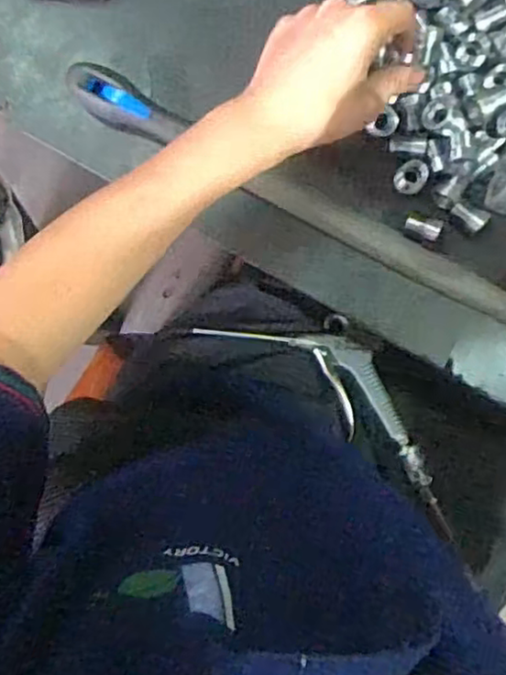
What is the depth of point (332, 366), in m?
0.568
